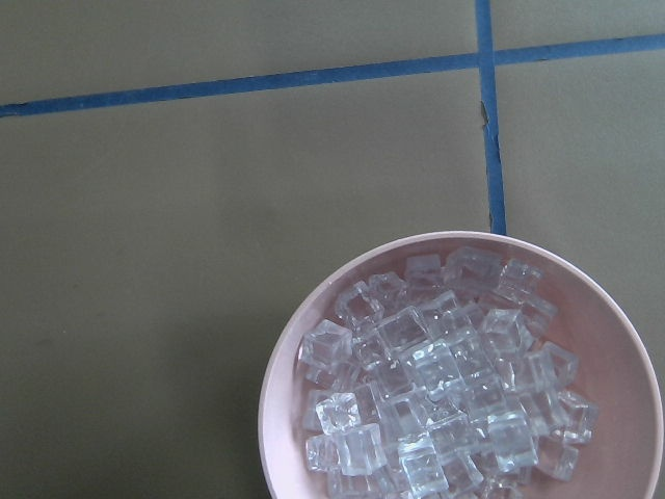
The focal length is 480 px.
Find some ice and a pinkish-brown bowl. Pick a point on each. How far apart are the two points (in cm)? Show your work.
Ice: pixel (557, 457), depth ≈ 27.9 cm
Pinkish-brown bowl: pixel (619, 463), depth ≈ 26.0 cm
Offset across the image ≈ 2.6 cm
Depth offset = 27.9 - 26.0 = 1.9 cm
Straight-line distance = sqrt(offset across the image^2 + depth offset^2) = sqrt(2.6^2 + 1.9^2) = 3.2 cm
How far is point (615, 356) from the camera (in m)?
0.255
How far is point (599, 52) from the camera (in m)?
0.327
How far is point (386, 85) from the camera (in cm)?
33.7
